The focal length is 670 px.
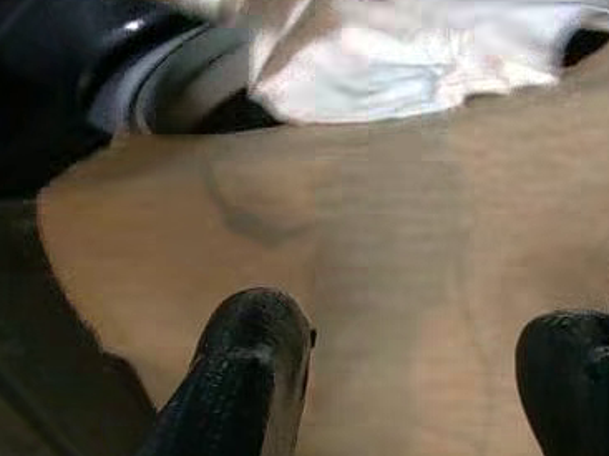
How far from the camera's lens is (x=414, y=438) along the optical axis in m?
0.43

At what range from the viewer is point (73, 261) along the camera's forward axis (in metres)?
0.42

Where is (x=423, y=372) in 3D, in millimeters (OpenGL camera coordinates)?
(73, -88, -399)

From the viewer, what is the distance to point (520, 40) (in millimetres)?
303

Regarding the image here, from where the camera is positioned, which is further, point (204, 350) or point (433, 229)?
point (433, 229)

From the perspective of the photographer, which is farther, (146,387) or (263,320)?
(146,387)

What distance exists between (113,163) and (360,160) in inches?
5.91

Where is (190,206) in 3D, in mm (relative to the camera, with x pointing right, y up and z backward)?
(-63, 11, -385)

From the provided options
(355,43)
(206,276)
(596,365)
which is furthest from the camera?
(206,276)

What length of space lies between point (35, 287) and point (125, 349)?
0.07 m

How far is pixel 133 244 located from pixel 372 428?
19.2 cm

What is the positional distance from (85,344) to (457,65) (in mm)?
303

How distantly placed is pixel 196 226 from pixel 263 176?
53mm

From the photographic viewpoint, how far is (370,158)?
337 mm

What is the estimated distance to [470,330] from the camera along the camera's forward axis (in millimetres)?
375

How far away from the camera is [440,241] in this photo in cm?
34.8

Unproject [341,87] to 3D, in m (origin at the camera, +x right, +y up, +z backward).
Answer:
(0.019, 0.069, -0.338)

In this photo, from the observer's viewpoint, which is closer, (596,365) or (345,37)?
(596,365)

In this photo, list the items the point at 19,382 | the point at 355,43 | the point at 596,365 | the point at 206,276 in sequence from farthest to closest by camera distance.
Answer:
the point at 19,382 → the point at 206,276 → the point at 355,43 → the point at 596,365

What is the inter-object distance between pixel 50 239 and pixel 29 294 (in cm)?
5.1

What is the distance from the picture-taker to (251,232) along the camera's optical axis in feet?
1.24

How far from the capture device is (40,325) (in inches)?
17.96

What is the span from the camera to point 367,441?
17.53 inches
